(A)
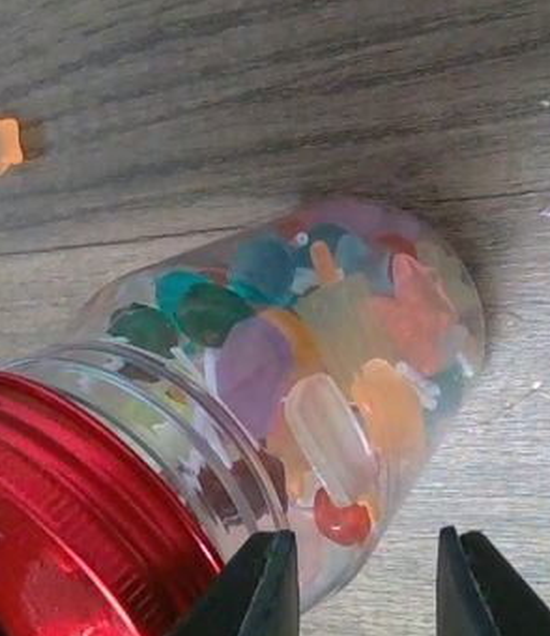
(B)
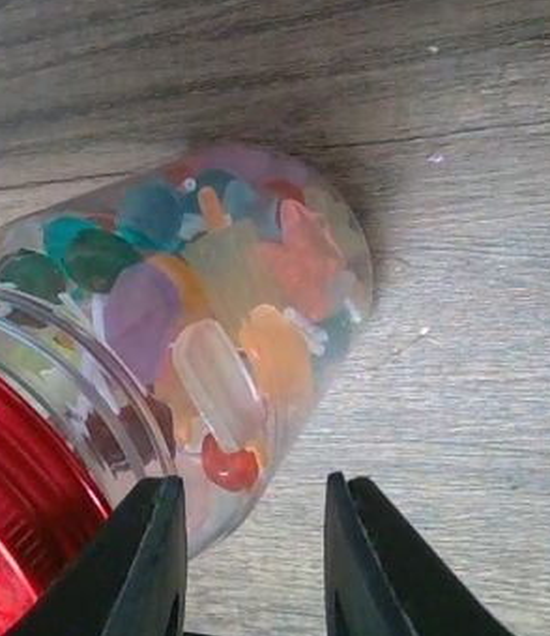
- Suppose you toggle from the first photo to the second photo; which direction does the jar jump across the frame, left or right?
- left
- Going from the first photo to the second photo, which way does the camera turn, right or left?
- right
